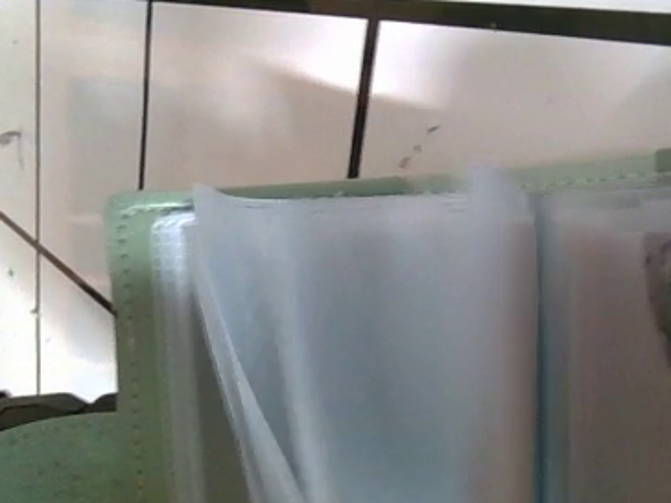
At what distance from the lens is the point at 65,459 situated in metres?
0.15

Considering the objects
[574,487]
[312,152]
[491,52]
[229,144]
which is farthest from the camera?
[229,144]

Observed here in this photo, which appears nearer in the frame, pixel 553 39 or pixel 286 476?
pixel 553 39

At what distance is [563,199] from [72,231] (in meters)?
0.22

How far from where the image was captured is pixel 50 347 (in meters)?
0.31

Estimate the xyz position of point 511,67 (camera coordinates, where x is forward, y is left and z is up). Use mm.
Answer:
(115, -28, 29)

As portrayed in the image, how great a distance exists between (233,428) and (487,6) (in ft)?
0.28

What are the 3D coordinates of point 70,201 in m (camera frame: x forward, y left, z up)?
(0.281, 0.096, 0.018)

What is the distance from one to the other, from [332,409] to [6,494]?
7.1 centimetres

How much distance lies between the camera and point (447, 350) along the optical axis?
0.339 feet

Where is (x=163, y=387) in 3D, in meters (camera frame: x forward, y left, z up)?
(0.139, 0.032, -0.026)

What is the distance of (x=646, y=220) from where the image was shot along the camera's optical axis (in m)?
0.09

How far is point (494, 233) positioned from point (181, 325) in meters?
0.07

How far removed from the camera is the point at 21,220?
0.33m

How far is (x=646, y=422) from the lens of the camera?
0.09 m

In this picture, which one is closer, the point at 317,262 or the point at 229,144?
the point at 317,262

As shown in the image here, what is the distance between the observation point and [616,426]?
92 millimetres

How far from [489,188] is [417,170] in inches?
0.95

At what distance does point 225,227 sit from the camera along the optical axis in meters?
0.13

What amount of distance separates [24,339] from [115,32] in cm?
16.9

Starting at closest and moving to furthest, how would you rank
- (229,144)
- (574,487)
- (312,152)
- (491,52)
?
(574,487)
(491,52)
(312,152)
(229,144)

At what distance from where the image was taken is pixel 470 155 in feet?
0.40

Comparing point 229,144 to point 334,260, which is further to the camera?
point 229,144
